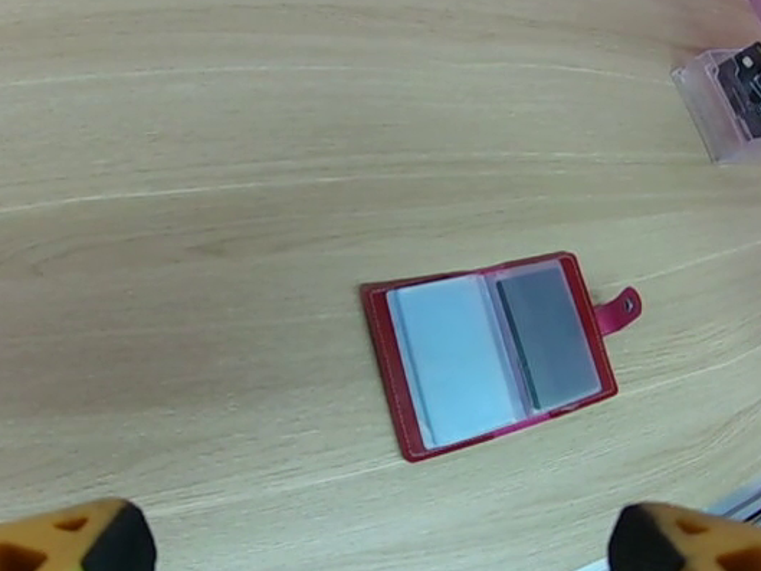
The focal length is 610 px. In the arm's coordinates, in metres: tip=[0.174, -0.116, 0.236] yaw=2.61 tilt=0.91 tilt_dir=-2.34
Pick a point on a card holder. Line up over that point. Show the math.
Card holder: pixel (491, 351)
Spot straight below the gripper: (247, 500)
Offset right in the picture ≈ 0.141 m
Offset up in the picture ≈ 0.088 m
Picture right, in the arm's axes = (cos(yaw), sin(yaw)) = (cos(2.61), sin(2.61)) = (-0.862, 0.507)
Picture up, in the arm's axes = (-sin(yaw), cos(yaw)) = (-0.507, -0.862)
Move = offset right × picture right + offset up × picture up = 0.141 × (-0.862, 0.507) + 0.088 × (-0.507, -0.862) = (-0.166, -0.004) m
Target = tip + move = (0.174, -0.116) + (-0.166, -0.004) = (0.008, -0.120) m
Distance to move = √((-0.166)² + (-0.004)²) = 0.166 m
Already lined up (within 0.02 m)? 0.166 ≥ 0.02, so no
